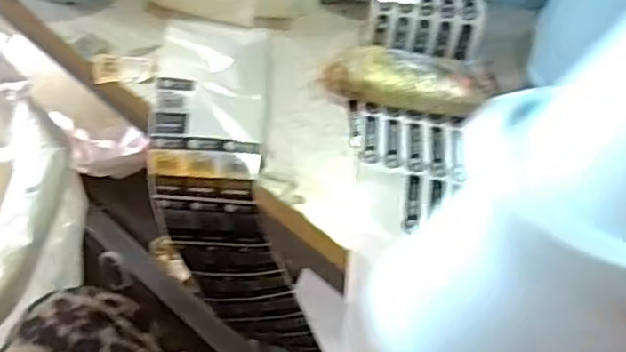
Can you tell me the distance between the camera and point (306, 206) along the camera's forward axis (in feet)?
1.734

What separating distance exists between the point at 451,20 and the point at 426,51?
0.035 meters

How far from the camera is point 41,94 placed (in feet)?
3.211

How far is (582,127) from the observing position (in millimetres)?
292

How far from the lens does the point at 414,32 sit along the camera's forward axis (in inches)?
23.87

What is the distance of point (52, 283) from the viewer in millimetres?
595

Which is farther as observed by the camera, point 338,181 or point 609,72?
point 338,181

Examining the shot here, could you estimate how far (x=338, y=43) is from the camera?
0.629 metres

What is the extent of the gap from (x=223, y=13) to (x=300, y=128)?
14.7cm

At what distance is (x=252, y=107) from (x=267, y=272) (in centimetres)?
16.5

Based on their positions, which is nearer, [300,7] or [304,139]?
[304,139]

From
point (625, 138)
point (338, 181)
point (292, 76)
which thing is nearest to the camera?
point (625, 138)

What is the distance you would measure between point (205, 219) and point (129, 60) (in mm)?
171

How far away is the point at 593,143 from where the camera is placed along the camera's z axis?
0.289m

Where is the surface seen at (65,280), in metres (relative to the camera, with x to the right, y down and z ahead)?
(-0.250, 0.107, 0.616)

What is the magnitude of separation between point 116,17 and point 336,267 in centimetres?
33.0

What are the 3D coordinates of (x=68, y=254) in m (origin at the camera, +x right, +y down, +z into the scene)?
(-0.251, 0.082, 0.626)

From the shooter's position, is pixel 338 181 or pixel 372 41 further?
pixel 372 41

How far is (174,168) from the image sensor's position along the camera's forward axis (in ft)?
1.793

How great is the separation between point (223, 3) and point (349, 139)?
7.28 inches

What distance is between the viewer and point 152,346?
1.661ft

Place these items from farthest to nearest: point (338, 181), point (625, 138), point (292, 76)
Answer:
point (292, 76) → point (338, 181) → point (625, 138)

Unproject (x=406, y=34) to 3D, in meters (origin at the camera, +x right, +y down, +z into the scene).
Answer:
(0.084, -0.132, 0.607)
